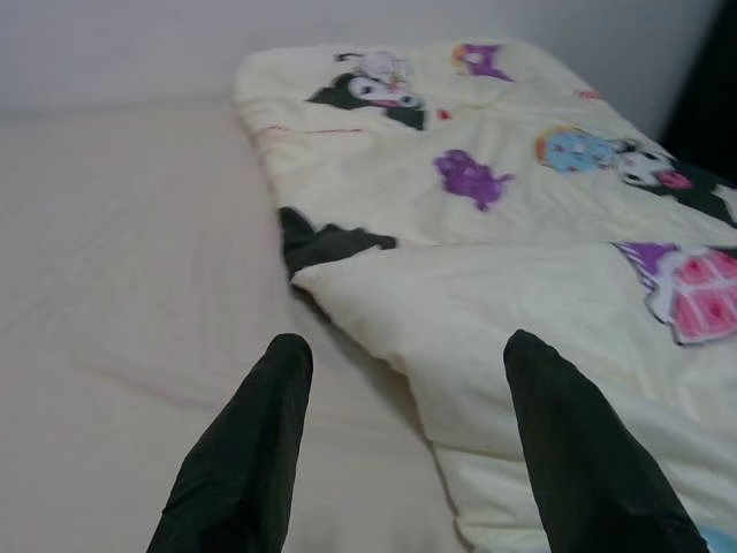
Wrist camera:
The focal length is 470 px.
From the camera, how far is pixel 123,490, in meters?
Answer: About 0.355 meters.
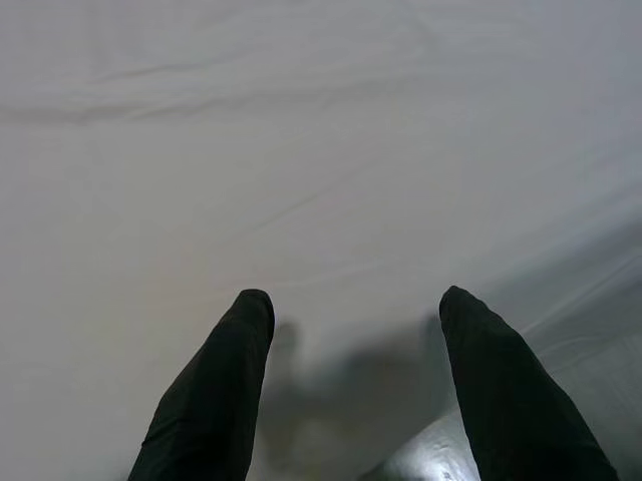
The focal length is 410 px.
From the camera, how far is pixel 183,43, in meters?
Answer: About 0.249 meters.
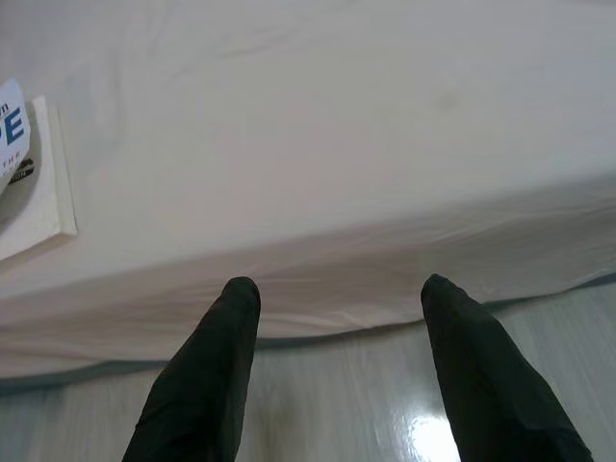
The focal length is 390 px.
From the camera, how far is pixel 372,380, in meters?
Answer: About 0.673 meters.
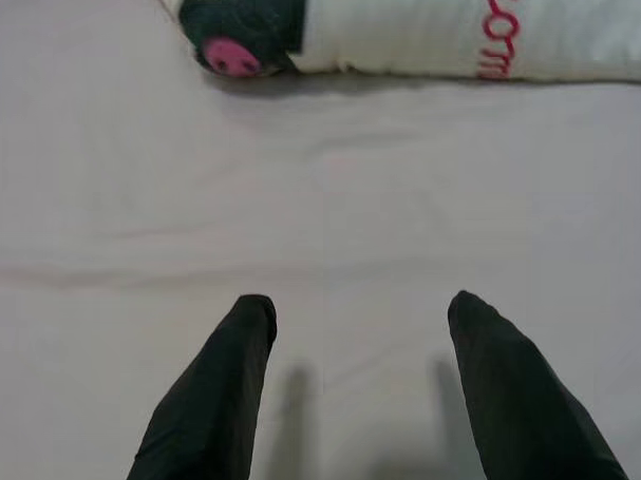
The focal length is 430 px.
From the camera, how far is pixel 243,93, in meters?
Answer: About 0.340 meters.
